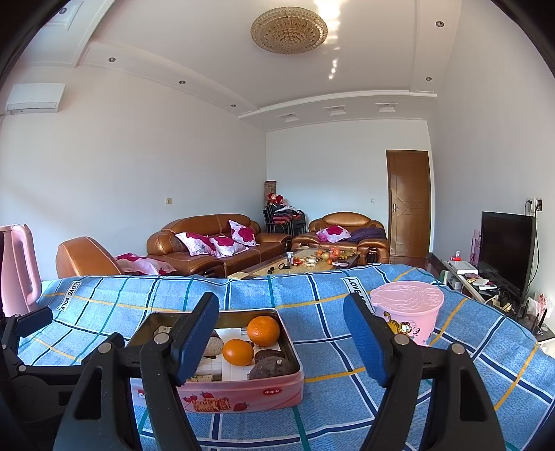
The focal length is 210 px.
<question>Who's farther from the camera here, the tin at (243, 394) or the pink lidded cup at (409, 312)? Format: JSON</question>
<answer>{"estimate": "pink lidded cup"}</answer>
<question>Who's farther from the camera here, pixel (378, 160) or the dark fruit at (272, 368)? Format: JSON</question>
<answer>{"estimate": "pixel (378, 160)"}</answer>
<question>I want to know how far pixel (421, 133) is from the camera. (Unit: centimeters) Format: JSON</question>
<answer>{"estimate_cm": 320.2}</answer>
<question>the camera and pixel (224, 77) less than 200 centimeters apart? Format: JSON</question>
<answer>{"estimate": false}</answer>
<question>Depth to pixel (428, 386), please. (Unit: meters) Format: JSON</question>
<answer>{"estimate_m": 0.152}</answer>
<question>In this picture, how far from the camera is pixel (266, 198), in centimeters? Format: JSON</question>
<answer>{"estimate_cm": 454.2}</answer>
